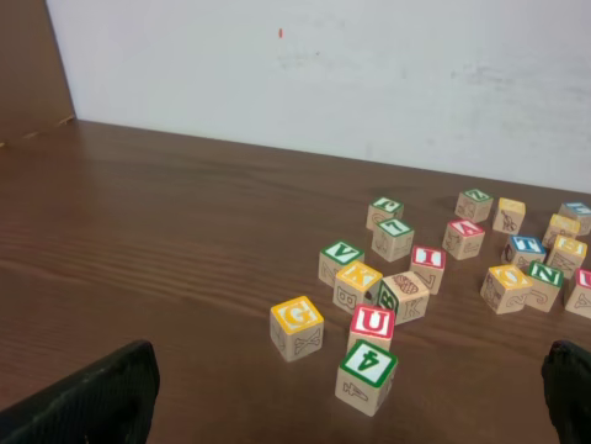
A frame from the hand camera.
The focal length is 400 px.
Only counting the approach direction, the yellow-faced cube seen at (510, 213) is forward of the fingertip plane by 34.9 cm.
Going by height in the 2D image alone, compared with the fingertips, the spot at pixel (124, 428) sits lower.
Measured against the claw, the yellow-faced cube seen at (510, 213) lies right.
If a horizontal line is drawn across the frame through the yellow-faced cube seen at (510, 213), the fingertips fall below it.
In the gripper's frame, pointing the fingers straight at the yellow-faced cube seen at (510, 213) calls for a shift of 18.8 cm right and 12.2 cm down.
